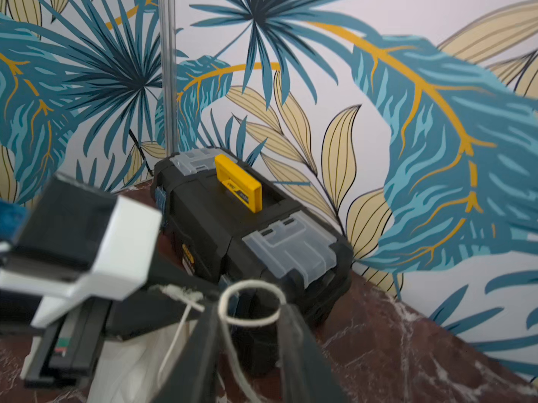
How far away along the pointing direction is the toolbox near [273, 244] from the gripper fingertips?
Approximately 8.9 inches.
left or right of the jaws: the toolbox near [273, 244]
Right.
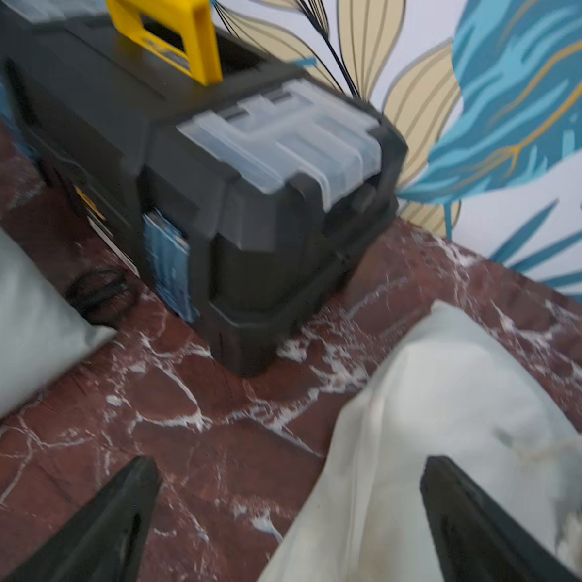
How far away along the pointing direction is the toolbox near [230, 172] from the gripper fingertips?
Approximately 5.3 inches.
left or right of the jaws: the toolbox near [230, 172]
Left.
